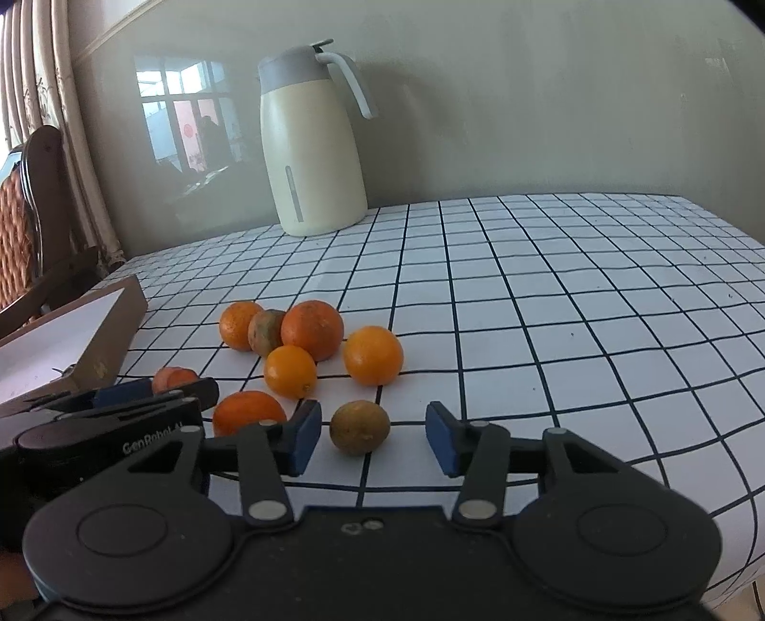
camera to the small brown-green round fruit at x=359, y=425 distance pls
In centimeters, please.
approx. 15.6 centimeters

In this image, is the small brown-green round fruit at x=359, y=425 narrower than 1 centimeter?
no

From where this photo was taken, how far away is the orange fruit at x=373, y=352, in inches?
approx. 7.7 inches

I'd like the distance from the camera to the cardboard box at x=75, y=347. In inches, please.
approx. 12.9 inches

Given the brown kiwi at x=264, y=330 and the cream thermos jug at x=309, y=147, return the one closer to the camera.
the brown kiwi

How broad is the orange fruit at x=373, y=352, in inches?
approx. 1.4 inches

